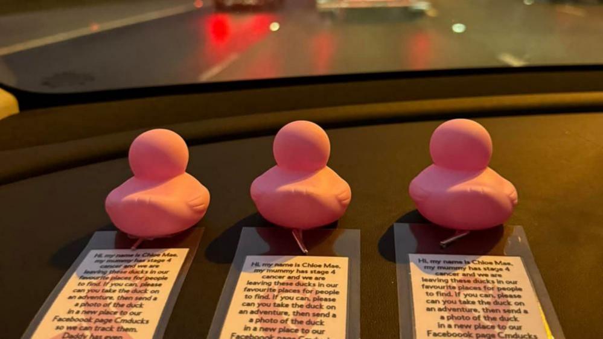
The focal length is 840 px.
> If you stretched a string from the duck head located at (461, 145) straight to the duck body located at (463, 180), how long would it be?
The Euclidean distance from the duck head located at (461, 145) to the duck body located at (463, 180) measures 1.6 centimetres.
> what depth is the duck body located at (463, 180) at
In camera coordinates, the duck body located at (463, 180) has a depth of 38.8 centimetres.
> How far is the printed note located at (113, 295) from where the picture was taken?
The distance from the camera to the printed note located at (113, 295) is 37.8 centimetres.
